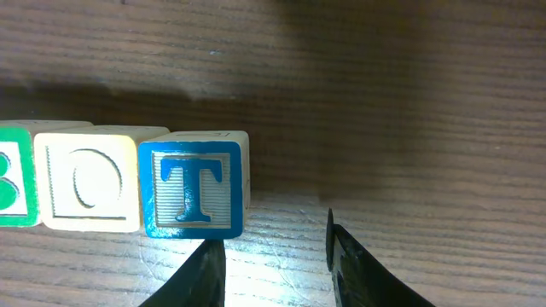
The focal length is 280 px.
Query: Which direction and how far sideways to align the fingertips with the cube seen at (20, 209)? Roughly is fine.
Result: 8 cm to the left
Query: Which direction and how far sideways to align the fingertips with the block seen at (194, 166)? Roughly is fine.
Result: 2 cm to the left
